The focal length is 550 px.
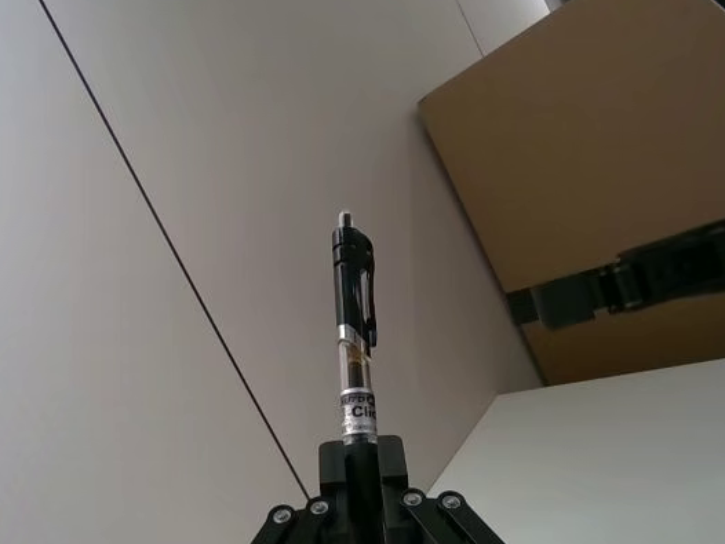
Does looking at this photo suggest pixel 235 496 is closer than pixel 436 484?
Yes

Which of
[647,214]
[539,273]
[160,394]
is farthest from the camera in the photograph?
[539,273]

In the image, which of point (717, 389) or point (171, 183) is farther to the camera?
point (717, 389)

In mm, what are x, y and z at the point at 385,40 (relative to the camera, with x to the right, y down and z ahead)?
(41, -420, 985)

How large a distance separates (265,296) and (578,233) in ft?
1.799

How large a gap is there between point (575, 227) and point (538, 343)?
23.4 cm

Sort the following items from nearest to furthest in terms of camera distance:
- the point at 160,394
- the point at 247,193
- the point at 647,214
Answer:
1. the point at 160,394
2. the point at 247,193
3. the point at 647,214

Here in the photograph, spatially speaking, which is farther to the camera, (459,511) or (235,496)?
(235,496)

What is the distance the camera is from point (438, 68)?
43.94 inches

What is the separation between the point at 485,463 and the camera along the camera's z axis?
73.8 centimetres

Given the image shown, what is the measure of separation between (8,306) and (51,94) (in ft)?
0.695

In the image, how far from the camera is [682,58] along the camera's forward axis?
75.0 cm

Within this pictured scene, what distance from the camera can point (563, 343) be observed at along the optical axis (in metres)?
0.985

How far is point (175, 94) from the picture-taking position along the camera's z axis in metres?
0.607

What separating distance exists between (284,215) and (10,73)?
325 millimetres

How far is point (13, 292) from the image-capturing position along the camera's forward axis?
1.431 feet

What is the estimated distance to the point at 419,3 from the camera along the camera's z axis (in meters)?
1.136

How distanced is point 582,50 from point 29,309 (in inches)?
31.26

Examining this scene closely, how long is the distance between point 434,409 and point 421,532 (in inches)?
26.54

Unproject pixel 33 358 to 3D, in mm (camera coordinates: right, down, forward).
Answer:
(-273, 72, 435)

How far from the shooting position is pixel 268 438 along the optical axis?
580mm

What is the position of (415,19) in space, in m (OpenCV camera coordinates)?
(0.107, -0.512, 1.104)

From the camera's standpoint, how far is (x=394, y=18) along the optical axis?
1040mm
